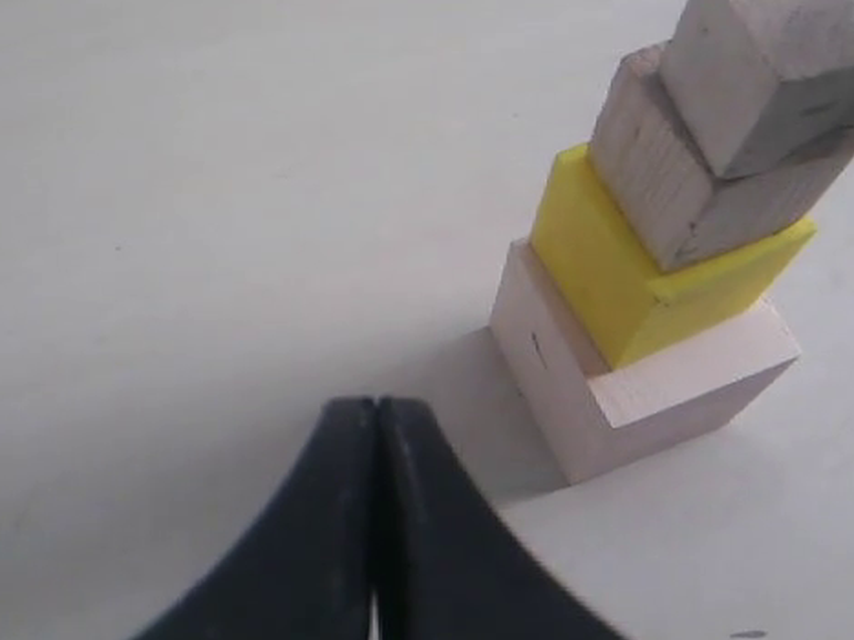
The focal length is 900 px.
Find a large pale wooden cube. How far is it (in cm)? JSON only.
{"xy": [604, 417], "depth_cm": 31.9}
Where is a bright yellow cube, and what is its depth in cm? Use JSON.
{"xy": [637, 311], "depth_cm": 28.7}
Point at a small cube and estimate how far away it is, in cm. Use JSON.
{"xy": [790, 52], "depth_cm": 20.7}
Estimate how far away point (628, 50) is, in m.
0.511
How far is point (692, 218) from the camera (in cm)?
25.3
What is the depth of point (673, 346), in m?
0.330
